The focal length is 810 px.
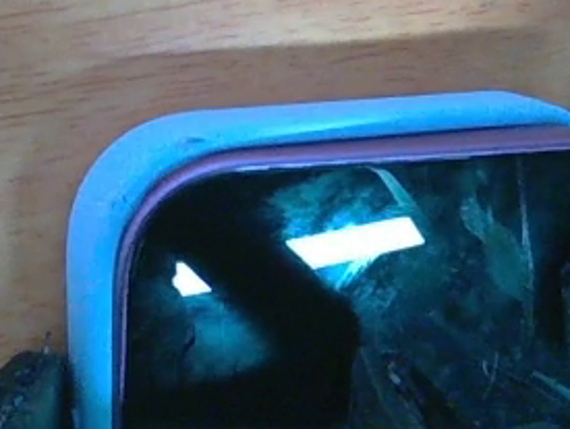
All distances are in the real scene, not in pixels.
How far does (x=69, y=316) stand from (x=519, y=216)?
5.7 cm

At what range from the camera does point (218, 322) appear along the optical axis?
0.092 m

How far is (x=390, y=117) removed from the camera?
0.099 meters

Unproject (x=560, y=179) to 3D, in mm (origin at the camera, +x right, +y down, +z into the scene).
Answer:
(35, -5, 106)

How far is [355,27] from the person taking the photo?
0.103 meters

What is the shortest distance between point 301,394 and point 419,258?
0.071ft

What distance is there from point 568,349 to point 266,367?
1.76 inches

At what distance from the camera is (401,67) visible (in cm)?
10.9

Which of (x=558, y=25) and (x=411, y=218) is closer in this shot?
(x=411, y=218)

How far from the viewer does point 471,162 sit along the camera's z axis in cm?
9.9

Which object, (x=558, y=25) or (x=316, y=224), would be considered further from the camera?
(x=558, y=25)

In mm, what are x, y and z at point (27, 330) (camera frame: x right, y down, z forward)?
(-30, 14, 95)

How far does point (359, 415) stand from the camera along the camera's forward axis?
0.101 meters

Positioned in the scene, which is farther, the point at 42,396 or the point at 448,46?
the point at 448,46

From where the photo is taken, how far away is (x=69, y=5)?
83 mm

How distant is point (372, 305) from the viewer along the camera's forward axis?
0.101 meters

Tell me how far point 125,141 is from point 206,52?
0.014 metres

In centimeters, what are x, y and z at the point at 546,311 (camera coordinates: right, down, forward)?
(3.4, 1.3, 11.4)

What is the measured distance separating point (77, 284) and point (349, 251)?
0.103ft

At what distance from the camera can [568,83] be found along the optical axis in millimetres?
127
